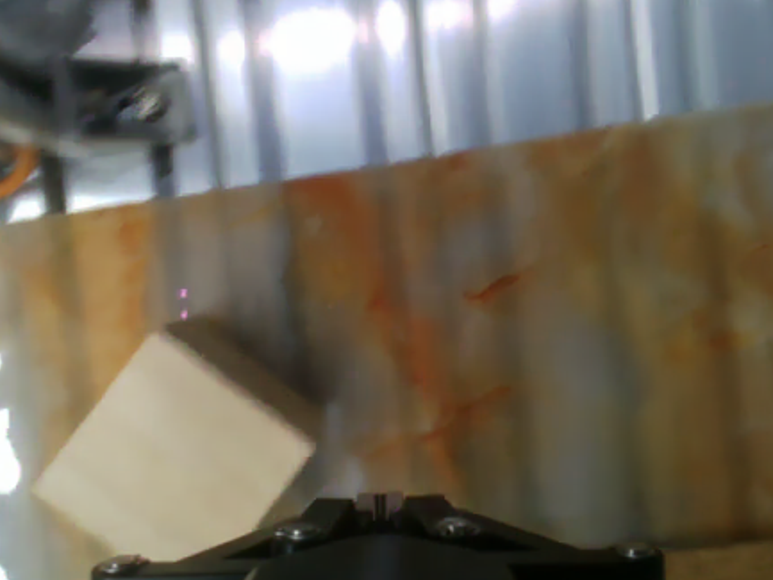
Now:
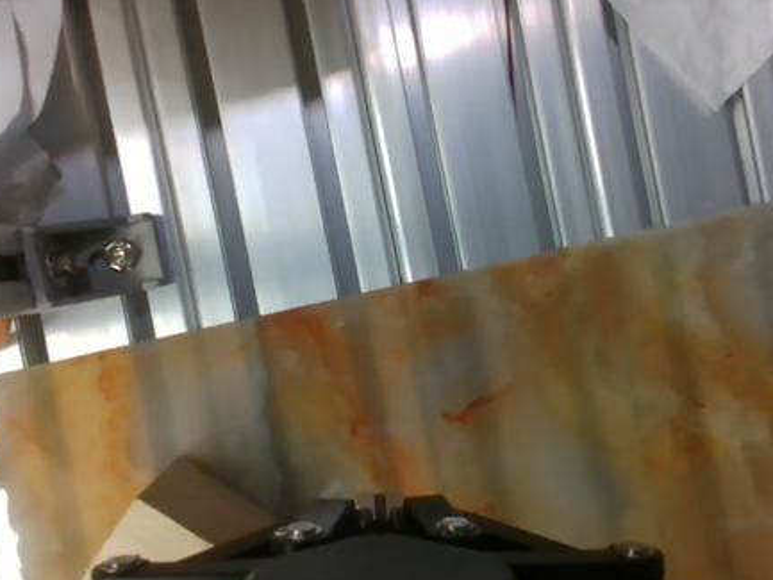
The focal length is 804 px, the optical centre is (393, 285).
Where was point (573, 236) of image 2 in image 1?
[613, 115]
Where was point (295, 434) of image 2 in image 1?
[314, 302]
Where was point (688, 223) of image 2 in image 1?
[731, 108]
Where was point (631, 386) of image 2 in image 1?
[658, 275]
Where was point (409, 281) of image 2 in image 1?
[440, 152]
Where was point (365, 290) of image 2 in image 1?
[392, 159]
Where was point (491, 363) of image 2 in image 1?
[518, 242]
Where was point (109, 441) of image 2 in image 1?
[125, 296]
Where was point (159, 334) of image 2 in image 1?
[182, 191]
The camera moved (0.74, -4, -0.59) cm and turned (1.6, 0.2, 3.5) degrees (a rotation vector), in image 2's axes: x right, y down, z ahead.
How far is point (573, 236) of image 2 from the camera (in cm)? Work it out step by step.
Match in image 1: (613, 115)
Lens distortion: small
Corrected for the turn = (613, 115) rotated by (-1.6, -0.2, -3.5) degrees = (599, 126)
Parallax in y = 126 − 236 = -110 px
Pixels from centre = 126 − 285 = -159 px
Depth = (focal length × move down − pixels from centre × move ahead) ÷ parallax = (804 × (-4) − (-159) × (-0.59)) ÷ (-110) = (-3216 − 93.81) ÷ (-110) = -3309.81 ÷ (-110) = 30.1 cm
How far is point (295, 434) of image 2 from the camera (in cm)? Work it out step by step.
Match in image 1: (314, 302)
Lens distortion: small
Corrected for the turn = (314, 302) rotated by (-1.6, -0.2, -3.5) degrees = (313, 329)
Parallax in y = 329 − 434 = -105 px
Pixels from centre = 329 − 285 = 44 px
Depth = (focal length × move down − pixels from centre × move ahead) ÷ parallax = (804 × (-4) − 44 × (-0.59)) ÷ (-105) = (-3216 − (-25.96)) ÷ (-105) = -3190.04 ÷ (-105) = 30.4 cm
